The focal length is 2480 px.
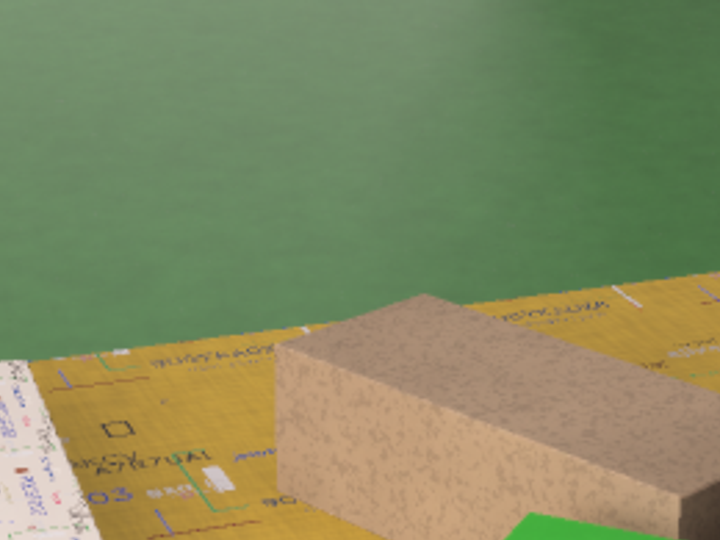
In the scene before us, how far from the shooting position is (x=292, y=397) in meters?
0.976

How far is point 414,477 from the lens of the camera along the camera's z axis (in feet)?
3.066

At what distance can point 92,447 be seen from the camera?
1040 mm

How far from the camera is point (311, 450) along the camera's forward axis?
97.5 cm

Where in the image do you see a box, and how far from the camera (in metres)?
[497, 438], 0.897 metres

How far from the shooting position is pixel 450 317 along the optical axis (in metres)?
1.004

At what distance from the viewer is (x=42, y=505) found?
900 millimetres

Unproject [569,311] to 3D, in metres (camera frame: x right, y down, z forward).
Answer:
(0.100, 0.020, 1.194)

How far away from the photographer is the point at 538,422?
2.954 feet

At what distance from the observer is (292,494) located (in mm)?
990
